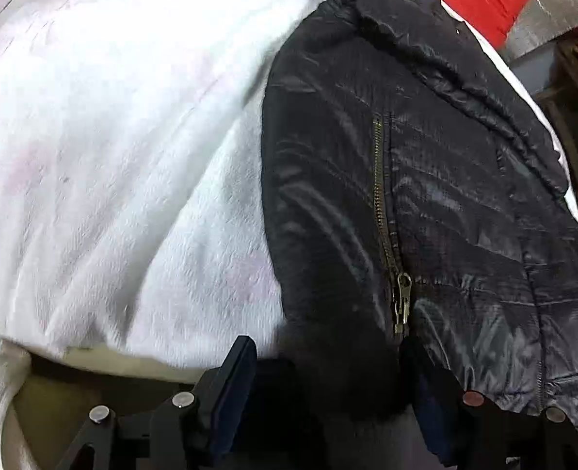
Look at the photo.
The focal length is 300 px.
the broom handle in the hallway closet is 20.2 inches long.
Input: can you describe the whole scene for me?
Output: a black quilted jacket with a brass-coloured zipper lies next to a soft white cloth with faint pinkish patches. a bit of something red shows at the top right. two dark gripper fingers reach in from the bottom edge.
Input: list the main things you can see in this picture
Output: black quilted jacket, white cloth, something red, gripper fingers
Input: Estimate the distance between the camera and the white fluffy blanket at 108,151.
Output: 0.148 metres
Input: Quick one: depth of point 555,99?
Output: 0.757 metres
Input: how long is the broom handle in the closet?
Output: 20.2 inches
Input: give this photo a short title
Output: black zippered jacket beside white fabric
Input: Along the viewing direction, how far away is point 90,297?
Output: 0.132 metres
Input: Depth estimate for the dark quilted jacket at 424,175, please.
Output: 0.191 metres
